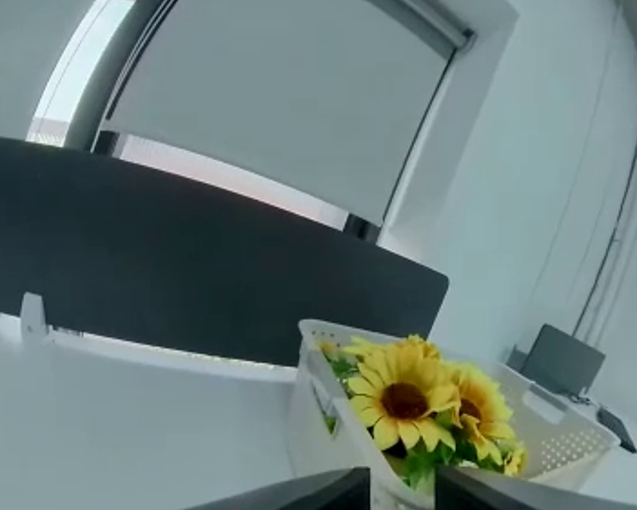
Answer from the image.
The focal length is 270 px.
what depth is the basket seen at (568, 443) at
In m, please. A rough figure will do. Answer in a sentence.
Its depth is about 0.19 m.

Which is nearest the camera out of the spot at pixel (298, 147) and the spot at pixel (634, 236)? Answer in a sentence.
It's the spot at pixel (298, 147).

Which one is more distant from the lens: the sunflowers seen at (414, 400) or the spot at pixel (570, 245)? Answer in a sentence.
The spot at pixel (570, 245) is farther.

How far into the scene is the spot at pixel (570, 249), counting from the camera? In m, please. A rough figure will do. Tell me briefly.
Roughly 0.75 m.

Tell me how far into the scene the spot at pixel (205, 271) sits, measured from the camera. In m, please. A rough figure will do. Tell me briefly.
Roughly 0.39 m.

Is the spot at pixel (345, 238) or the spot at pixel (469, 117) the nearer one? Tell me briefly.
Should be the spot at pixel (345, 238).

